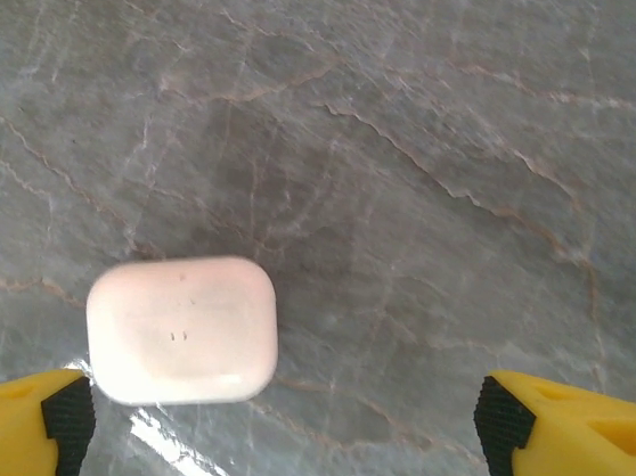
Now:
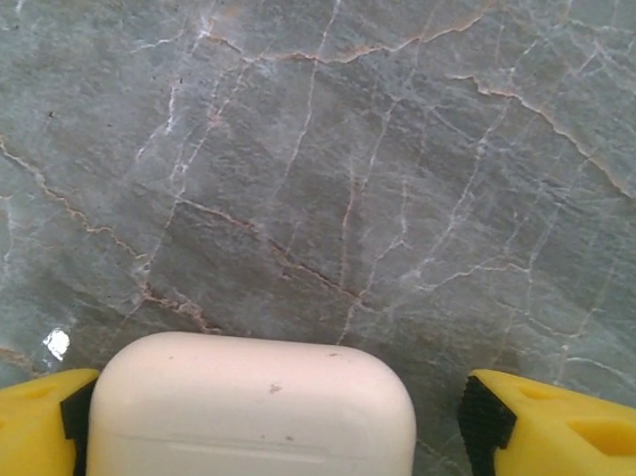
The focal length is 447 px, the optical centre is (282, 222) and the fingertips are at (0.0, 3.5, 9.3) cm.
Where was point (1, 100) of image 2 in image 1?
[44, 134]
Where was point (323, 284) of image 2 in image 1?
[240, 235]
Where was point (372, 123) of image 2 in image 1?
[266, 135]
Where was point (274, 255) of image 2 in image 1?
[209, 219]
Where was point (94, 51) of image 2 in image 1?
[98, 102]
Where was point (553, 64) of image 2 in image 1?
[375, 94]
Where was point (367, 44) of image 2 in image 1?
[262, 89]
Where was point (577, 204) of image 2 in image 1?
[395, 178]
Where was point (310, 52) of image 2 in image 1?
[227, 95]
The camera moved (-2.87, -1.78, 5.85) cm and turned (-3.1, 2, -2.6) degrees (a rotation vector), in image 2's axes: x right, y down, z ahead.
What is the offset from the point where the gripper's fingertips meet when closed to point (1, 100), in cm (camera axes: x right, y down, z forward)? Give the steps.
Match in image 1: (44, 134)
Lens distortion: small
Corrected for the turn = (44, 134) rotated by (3.1, -2, 2.6) degrees = (25, 95)
Disparity in x = 25 − 1 = 24 px
Pixels from centre = 25 − 282 = -257 px
Depth = (focal length × move right − pixels from centre × move ahead) ÷ disparity = (447 × (-2.87) − (-257) × 5.85) ÷ 24 = (-1282.89 − (-1503.45)) ÷ 24 = 220.56 ÷ 24 = 9.2 cm
Right of the camera = (x − centre x) × depth ÷ focal length = (1 − 282) × 9.2 ÷ 447 = -5.8 cm
Down from the camera = (y − centre y) × depth ÷ focal length = (100 − 222) × 9.2 ÷ 447 = -2.5 cm
From the fingertips = (right, down, depth) − fingertips = (-5.8, -2.5, 9.2) − (0.0, 3.5, 9.3) = (-5.8, -6.0, -0.1) cm
Between the fingers? no
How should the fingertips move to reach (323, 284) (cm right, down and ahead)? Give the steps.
Match in image 1: (240, 235)
Lens distortion: small
Corrected for the turn = (240, 235) rotated by (3.1, -2, 2.6) degrees = (224, 209)
Disparity in x = 224 − 323 = -99 px
Pixels from centre = 224 − 282 = -58 px
Depth = (focal length × move right − pixels from centre × move ahead) ÷ disparity = (447 × (-2.87) − (-58) × 5.85) ÷ (-99) = (-1282.89 − (-339.3)) ÷ (-99) = -943.59 ÷ (-99) = 9.5 cm
Right of the camera = (x − centre x) × depth ÷ focal length = (323 − 282) × 9.5 ÷ 447 = 0.9 cm
Down from the camera = (y − centre y) × depth ÷ focal length = (284 − 222) × 9.5 ÷ 447 = 1.3 cm
From the fingertips = (right, down, depth) − fingertips = (0.9, 1.3, 9.5) − (0.0, 3.5, 9.3) = (0.9, -2.2, 0.2) cm
Between the fingers? no
